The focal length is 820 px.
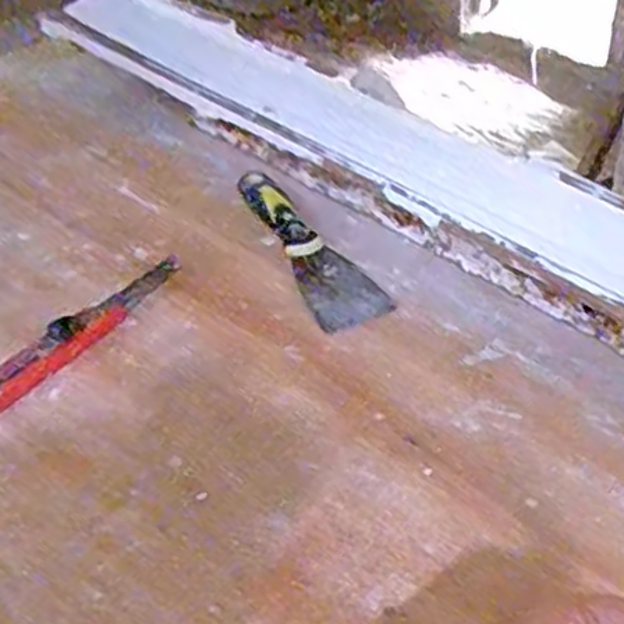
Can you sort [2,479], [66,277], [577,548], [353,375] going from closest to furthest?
1. [577,548]
2. [2,479]
3. [353,375]
4. [66,277]

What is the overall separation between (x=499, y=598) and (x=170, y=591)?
17.7 centimetres

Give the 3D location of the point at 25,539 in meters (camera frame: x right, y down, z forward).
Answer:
(-0.154, 0.127, 0.471)

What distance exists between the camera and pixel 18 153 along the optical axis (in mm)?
759

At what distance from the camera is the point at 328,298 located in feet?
2.016

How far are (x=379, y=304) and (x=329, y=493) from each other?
175 mm

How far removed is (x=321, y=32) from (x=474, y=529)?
2573 mm

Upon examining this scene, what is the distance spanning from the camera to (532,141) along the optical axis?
2.395 metres

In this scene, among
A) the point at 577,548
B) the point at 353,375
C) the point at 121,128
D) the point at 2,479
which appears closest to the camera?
the point at 577,548

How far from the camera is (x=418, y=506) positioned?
0.469 m

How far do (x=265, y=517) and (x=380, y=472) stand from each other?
7.3cm

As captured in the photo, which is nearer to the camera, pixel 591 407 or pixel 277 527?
pixel 277 527

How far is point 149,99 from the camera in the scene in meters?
0.835

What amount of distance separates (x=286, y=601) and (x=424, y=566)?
0.077 m

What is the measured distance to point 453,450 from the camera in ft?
1.645

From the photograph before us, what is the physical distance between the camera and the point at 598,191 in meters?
0.639

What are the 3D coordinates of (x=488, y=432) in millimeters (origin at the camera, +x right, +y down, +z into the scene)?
(114, 78, 515)

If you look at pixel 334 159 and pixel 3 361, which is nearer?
pixel 3 361

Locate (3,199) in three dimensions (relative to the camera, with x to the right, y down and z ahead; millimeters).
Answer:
(-232, -81, 711)

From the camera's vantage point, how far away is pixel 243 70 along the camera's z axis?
74.1cm

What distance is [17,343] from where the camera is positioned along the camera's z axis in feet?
1.901

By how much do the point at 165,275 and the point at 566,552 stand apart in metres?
0.356

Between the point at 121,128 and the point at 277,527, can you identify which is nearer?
the point at 277,527
